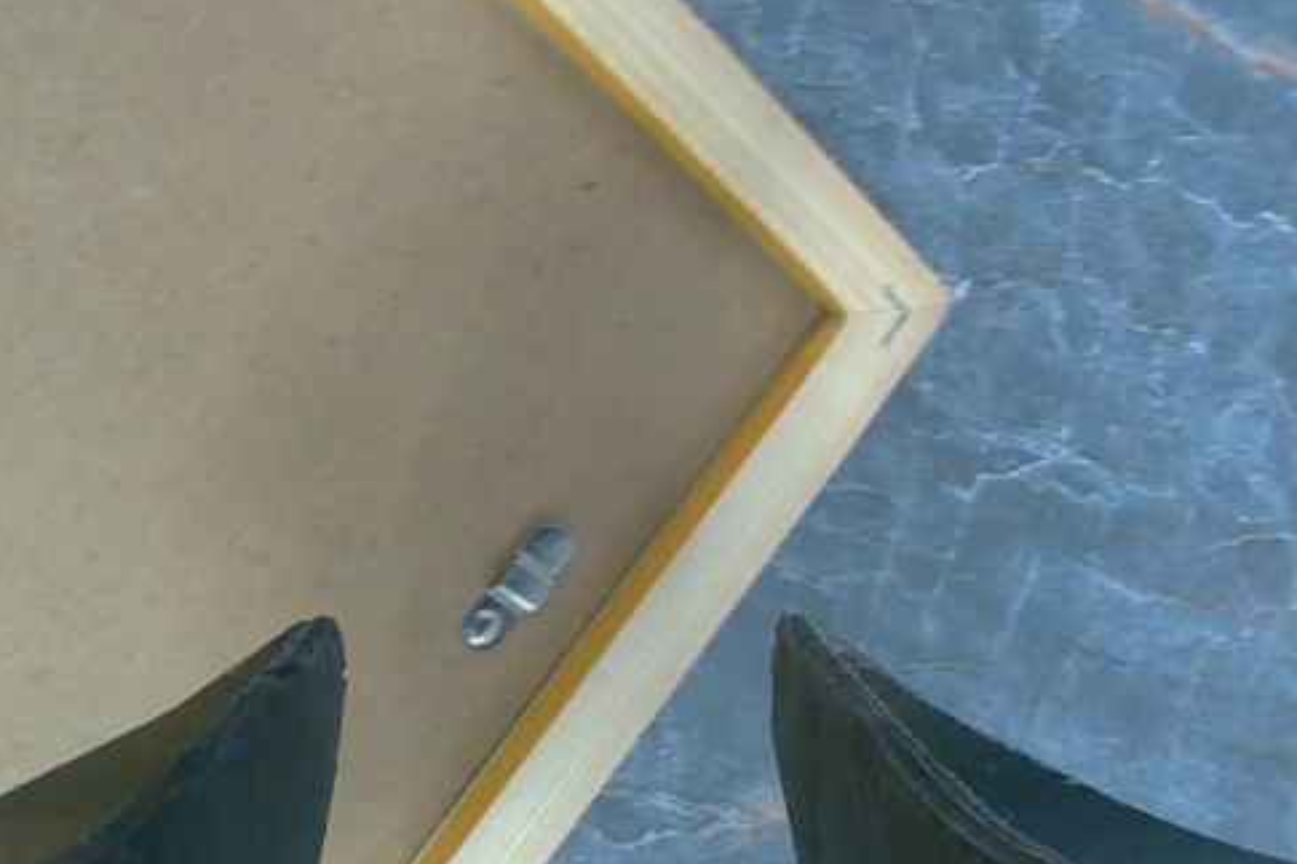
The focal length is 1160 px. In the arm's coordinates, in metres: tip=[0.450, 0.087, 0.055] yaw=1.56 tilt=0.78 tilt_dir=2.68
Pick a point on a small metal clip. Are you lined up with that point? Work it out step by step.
Small metal clip: pixel (509, 597)
Spot straight below the gripper: (460, 569)
Offset right in the image ≈ 0.008 m
Offset up in the image ≈ -0.005 m
Image right, in the arm's axes = (cos(yaw), sin(yaw)) = (cos(1.56), sin(1.56)) = (0.011, 1.000)
Image up, in the arm's axes = (-sin(yaw), cos(yaw)) = (-1.000, 0.011)
Move = offset right × image right + offset up × image up = 0.008 × (0.011, 1.000) + (-0.005) × (-1.000, 0.011) = (0.005, 0.008) m
Target = tip + move = (0.450, 0.087) + (0.005, 0.008) = (0.455, 0.095) m
Length of the move = √(0.005² + 0.008²) = 0.009 m
Lined up (within 0.02 m)? 0.009 < 0.02, so yes
